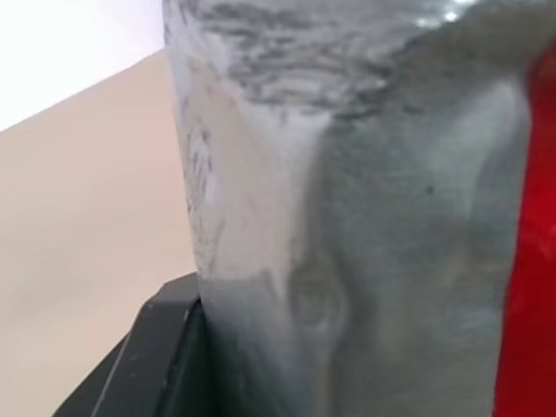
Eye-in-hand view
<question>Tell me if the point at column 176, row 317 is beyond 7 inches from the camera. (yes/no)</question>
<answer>No</answer>
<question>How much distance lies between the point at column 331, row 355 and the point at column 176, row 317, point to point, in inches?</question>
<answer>0.9</answer>
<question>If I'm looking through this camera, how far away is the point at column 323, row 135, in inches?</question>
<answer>2.4</answer>
